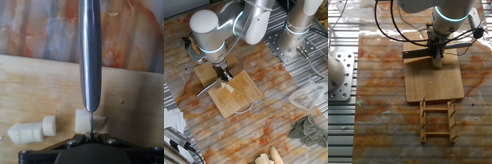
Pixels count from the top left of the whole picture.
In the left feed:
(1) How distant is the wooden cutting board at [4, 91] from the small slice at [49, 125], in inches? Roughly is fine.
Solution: 3 in.
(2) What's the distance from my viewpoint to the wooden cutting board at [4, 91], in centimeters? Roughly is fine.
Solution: 30 cm.
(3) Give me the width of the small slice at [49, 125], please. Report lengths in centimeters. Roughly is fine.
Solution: 2 cm.
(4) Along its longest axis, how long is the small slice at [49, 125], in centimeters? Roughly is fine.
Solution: 3 cm.
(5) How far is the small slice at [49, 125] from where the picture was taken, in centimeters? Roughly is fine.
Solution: 28 cm.
